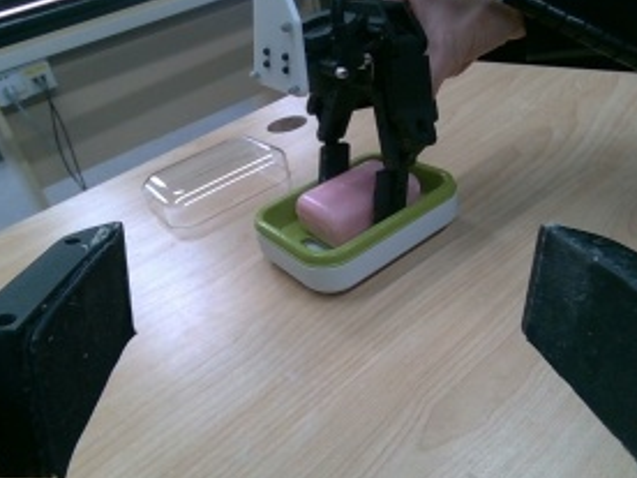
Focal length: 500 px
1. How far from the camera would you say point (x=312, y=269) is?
Point (x=312, y=269) sits about 318 mm away.
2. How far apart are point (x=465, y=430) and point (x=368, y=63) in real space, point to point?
Close to 197 mm.
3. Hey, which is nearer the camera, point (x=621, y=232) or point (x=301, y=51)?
Going with point (x=301, y=51).
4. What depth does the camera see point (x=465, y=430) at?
I'd say 238 mm.
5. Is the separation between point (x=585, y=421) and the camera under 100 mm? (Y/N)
N.
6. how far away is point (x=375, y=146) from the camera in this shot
Roughly 504 mm.
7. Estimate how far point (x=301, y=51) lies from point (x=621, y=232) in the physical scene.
My estimate is 233 mm.
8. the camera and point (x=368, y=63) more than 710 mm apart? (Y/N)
N.
